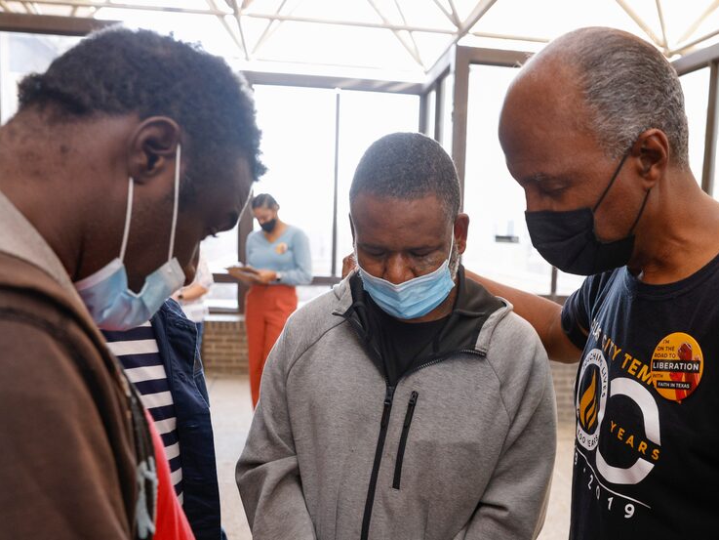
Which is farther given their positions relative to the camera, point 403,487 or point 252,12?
point 252,12

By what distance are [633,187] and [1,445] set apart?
1.05m

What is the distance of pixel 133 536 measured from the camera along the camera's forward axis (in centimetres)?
56

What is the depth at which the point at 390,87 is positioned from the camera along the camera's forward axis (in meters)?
5.44

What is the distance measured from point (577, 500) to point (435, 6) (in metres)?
4.95

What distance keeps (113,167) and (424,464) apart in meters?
0.87

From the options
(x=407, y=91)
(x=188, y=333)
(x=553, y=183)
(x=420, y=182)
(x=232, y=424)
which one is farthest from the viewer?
(x=407, y=91)

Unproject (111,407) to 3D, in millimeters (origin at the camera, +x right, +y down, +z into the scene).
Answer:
(-236, 131, 501)

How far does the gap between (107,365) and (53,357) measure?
79mm

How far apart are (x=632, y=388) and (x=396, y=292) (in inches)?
21.1

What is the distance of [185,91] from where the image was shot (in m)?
0.66

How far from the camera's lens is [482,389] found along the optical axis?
117cm

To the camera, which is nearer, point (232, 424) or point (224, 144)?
point (224, 144)

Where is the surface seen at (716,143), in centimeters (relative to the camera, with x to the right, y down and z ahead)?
(244, -87, 348)

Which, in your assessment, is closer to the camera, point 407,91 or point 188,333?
point 188,333

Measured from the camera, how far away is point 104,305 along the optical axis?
75cm

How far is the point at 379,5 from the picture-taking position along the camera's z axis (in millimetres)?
5083

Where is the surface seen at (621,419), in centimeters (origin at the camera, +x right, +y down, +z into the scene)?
(54, 31, 105)

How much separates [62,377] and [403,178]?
2.97 ft

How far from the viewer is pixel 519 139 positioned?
1045 mm

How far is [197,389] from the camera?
1475mm

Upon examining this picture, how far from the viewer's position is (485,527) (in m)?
1.10

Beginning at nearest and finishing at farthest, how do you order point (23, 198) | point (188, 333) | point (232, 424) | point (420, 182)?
1. point (23, 198)
2. point (420, 182)
3. point (188, 333)
4. point (232, 424)
